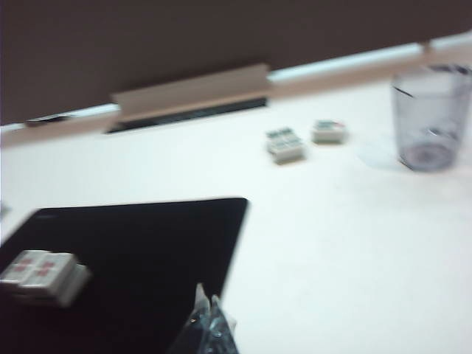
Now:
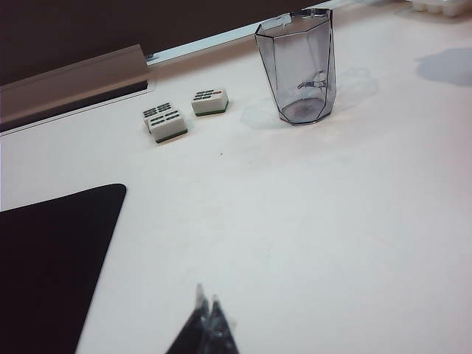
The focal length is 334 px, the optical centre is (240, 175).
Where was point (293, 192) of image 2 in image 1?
[409, 241]
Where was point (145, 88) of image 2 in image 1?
[263, 104]
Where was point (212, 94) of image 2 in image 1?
[332, 126]
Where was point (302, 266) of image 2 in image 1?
[412, 316]
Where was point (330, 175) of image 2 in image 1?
[449, 232]
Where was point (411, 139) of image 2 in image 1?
out of view
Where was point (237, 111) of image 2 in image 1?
[354, 145]
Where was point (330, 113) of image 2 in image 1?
[451, 163]
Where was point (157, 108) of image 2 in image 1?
[278, 131]
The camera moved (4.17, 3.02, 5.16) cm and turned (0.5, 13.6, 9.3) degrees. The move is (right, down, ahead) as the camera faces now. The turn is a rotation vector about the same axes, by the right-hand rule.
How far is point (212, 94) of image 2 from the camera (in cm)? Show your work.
In image 1: (332, 126)
Lens distortion: small
With the camera's turn undone = (332, 126) rotated by (-0.5, -13.6, -9.3) degrees = (242, 123)
Disparity in x = 242 - 212 = 30 px
Pixels from centre = 242 - 240 = 2 px
Depth = (focal length × move right - pixels from centre × move ahead) / disparity = (334 × 4.17 - 2 × 5.16) / 30 = (1392.78 - 10.32) / 30 = 1382.46 / 30 = 46.1 cm
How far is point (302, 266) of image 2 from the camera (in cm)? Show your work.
In image 1: (412, 316)
Lens distortion: small
With the camera's turn undone = (412, 316) rotated by (-0.5, -13.6, -9.3) degrees = (340, 285)
Disparity in x = 340 - 302 = 38 px
Pixels from centre = 340 - 240 = 100 px
Depth = (focal length × move right - pixels from centre × move ahead) / disparity = (334 × 4.17 - 100 × 5.16) / 38 = (1392.78 - 516) / 38 = 876.78 / 38 = 23.1 cm
